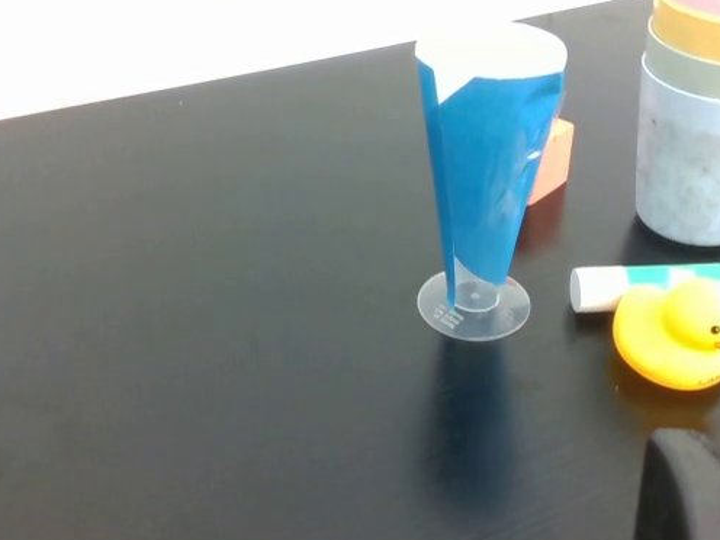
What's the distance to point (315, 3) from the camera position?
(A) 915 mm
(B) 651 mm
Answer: B
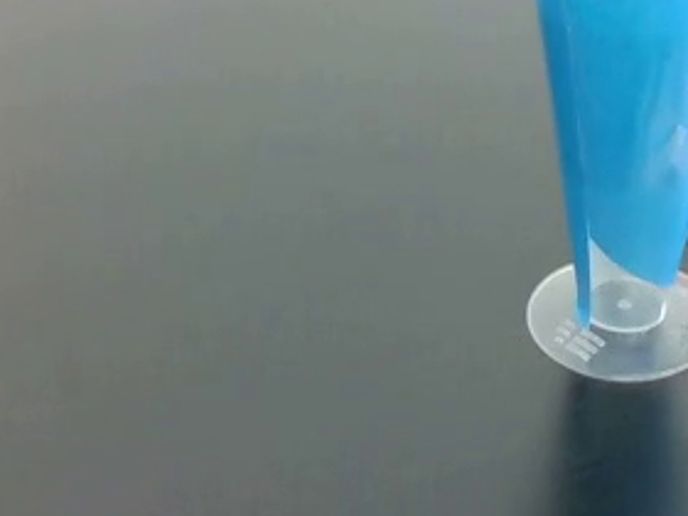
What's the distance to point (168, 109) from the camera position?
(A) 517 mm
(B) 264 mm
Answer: A
